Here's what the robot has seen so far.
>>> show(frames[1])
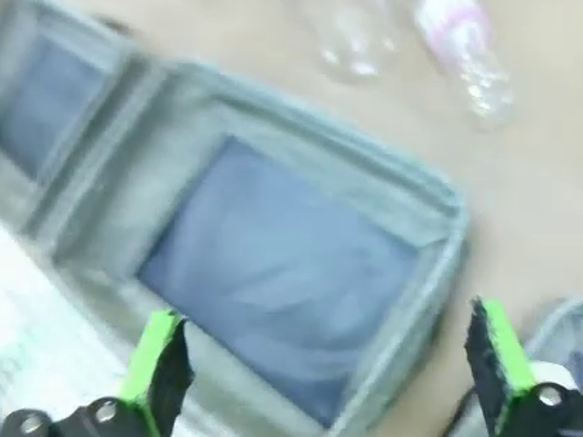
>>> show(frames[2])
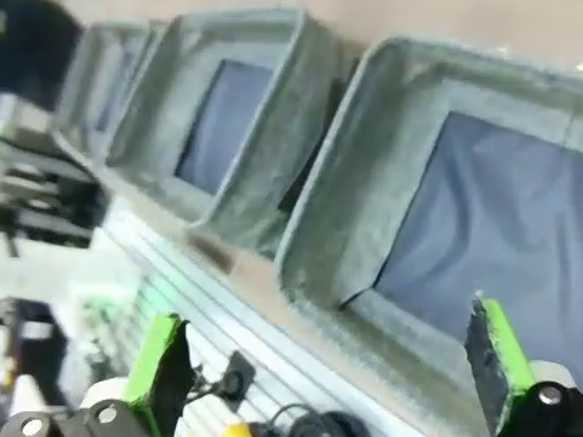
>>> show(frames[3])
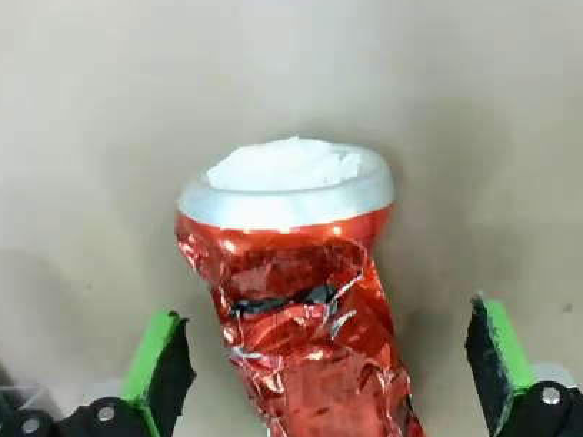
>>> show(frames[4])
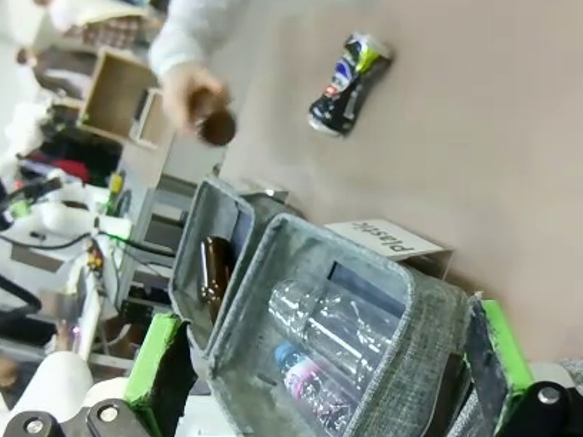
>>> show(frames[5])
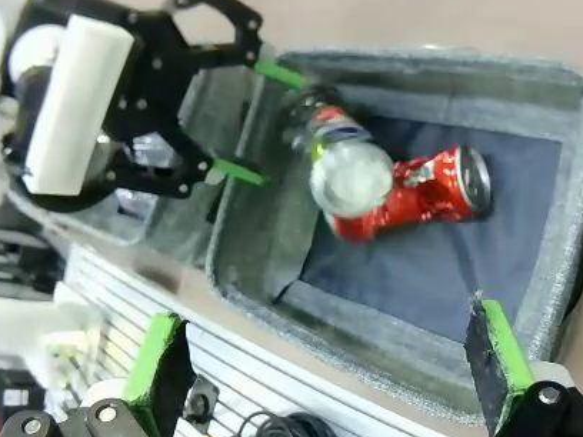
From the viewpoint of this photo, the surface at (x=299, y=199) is 49 centimeters away.
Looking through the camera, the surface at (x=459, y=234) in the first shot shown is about 31 centimeters away.
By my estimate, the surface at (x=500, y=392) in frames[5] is 11 centimeters from the camera.
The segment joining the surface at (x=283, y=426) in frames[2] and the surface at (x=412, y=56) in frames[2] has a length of 50 centimeters.
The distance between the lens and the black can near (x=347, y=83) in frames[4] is 63 centimeters.
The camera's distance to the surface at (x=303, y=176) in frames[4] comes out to 75 centimeters.
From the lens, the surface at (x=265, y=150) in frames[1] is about 47 centimeters away.
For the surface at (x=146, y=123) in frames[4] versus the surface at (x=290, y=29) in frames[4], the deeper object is the surface at (x=146, y=123) in frames[4].
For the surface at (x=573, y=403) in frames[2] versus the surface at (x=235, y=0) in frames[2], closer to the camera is the surface at (x=573, y=403) in frames[2].
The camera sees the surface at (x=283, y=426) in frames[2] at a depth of 66 centimeters.
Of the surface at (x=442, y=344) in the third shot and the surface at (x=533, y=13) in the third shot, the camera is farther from the surface at (x=442, y=344) in the third shot.
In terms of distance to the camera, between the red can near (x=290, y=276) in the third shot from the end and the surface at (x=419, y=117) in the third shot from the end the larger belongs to the surface at (x=419, y=117) in the third shot from the end.
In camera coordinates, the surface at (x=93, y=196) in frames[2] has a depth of 272 centimeters.
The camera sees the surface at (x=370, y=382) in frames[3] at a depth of 12 centimeters.
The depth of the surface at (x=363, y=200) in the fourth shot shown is 60 centimeters.
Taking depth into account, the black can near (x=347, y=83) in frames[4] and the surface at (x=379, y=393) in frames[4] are 40 centimeters apart.
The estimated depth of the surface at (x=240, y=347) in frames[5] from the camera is 72 centimeters.
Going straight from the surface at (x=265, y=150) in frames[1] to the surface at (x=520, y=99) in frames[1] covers 23 centimeters.
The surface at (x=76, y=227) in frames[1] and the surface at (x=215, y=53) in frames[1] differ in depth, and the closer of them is the surface at (x=76, y=227) in frames[1].
